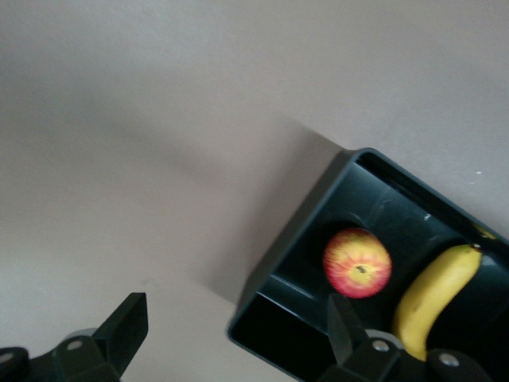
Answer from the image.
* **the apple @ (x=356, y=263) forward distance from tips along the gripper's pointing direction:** 16 centimeters
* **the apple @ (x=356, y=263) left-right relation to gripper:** right
